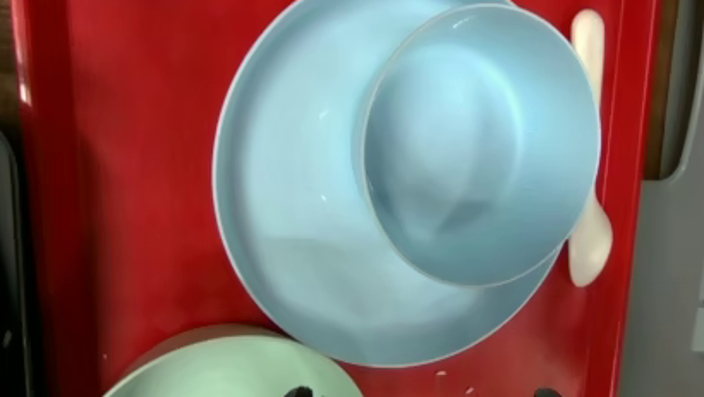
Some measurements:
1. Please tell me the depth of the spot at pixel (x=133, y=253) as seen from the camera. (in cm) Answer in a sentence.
The spot at pixel (x=133, y=253) sits 24.2cm from the camera.
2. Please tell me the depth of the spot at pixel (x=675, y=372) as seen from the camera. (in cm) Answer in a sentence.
The spot at pixel (x=675, y=372) sits 30.5cm from the camera.
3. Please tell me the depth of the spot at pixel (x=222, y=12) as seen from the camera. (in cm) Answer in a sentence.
The spot at pixel (x=222, y=12) sits 23.9cm from the camera.
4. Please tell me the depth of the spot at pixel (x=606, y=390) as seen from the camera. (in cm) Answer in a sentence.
The spot at pixel (x=606, y=390) sits 32.9cm from the camera.
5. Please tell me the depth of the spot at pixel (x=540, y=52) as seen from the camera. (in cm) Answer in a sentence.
The spot at pixel (x=540, y=52) sits 24.9cm from the camera.
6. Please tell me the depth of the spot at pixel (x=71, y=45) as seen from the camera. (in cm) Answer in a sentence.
The spot at pixel (x=71, y=45) sits 22.4cm from the camera.
